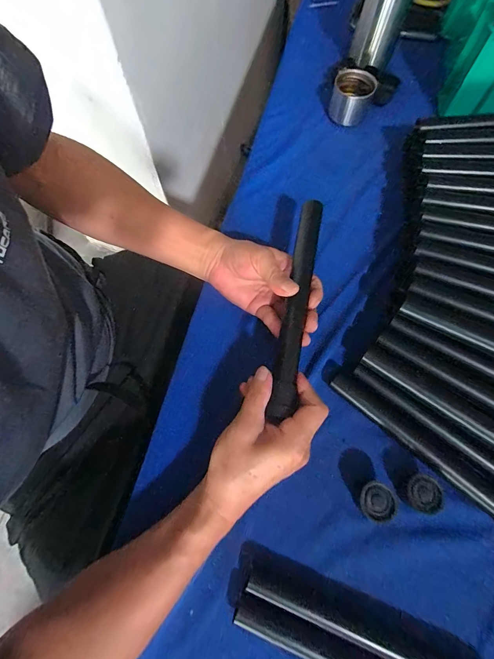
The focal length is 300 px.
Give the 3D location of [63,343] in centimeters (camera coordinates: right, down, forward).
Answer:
(-18.2, 1.3, 30.3)

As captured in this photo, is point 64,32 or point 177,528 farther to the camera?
point 64,32

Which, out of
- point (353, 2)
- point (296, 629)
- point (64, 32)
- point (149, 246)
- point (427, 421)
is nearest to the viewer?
point (296, 629)

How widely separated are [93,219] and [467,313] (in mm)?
418

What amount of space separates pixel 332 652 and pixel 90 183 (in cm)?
50.1

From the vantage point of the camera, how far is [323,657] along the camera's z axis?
0.845ft

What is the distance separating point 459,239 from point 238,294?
26.1 centimetres

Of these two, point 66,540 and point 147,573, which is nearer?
point 147,573

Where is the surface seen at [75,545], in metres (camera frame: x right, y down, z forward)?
(-0.203, 0.256, 0.362)

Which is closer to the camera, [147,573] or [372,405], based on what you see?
[147,573]

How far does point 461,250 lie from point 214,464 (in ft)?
1.142

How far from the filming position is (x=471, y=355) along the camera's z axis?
322 mm

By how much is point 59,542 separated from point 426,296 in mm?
518

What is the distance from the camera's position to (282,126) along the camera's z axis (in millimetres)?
502

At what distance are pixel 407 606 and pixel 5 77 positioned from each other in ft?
1.828

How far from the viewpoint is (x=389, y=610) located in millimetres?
281

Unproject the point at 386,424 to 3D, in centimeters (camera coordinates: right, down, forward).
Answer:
(14.9, 10.2, 32.6)

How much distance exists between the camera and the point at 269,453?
253 mm

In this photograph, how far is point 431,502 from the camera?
286 mm

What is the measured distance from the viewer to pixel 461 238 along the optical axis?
13.70 inches

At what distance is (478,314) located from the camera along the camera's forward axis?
31.6cm

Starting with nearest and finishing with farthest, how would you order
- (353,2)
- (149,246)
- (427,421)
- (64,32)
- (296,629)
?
(296,629), (427,421), (149,246), (64,32), (353,2)

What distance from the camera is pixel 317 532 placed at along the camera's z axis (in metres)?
0.312
